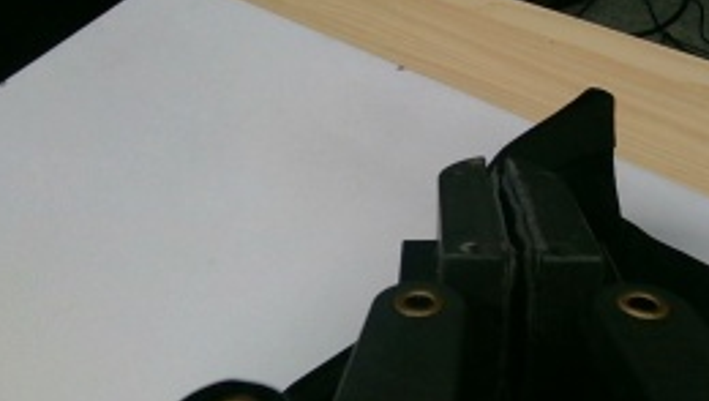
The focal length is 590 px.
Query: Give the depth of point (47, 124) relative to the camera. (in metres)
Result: Approximately 0.335 meters.
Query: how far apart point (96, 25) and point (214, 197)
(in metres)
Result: Approximately 0.178 meters.
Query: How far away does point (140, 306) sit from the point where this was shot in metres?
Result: Approximately 0.249 meters.
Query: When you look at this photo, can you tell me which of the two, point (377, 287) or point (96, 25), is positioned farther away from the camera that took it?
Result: Point (96, 25).
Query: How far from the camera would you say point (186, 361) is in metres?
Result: Approximately 0.229 meters.
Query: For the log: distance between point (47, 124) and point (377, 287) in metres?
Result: Approximately 0.215 meters.
